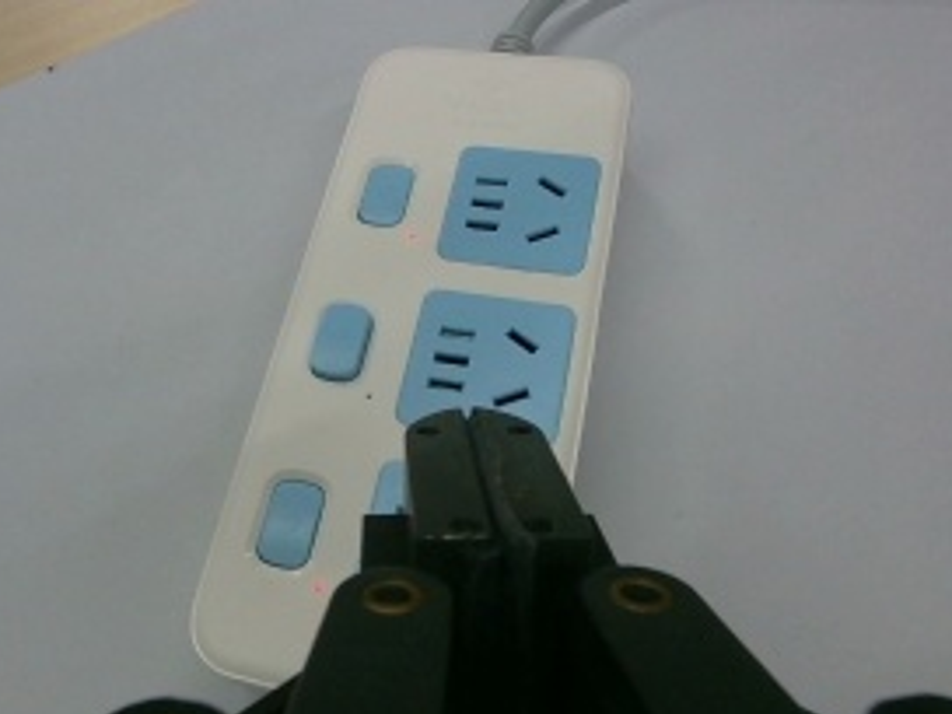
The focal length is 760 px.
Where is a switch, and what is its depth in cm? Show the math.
Location: (288, 523)
Opposite edges: (280, 564), (301, 479)
Size in pixels = √((301 - 280)² + (564 - 479)²) = 88 px
True size ≈ 1.8 cm
Depth = focal length × true size / size in pixels = 760 × 1.8 / 88 = 15.5 cm
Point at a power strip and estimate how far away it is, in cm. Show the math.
Location: (435, 316)
Opposite edges: (286, 327), (579, 423)
Size in pixels = √((579 - 286)² + (423 - 327)²) = 308 px
True size ≈ 6.9 cm
Depth = focal length × true size / size in pixels = 760 × 6.9 / 308 = 17.0 cm
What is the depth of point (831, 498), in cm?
17.3
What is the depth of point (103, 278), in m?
0.223
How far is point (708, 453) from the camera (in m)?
0.181
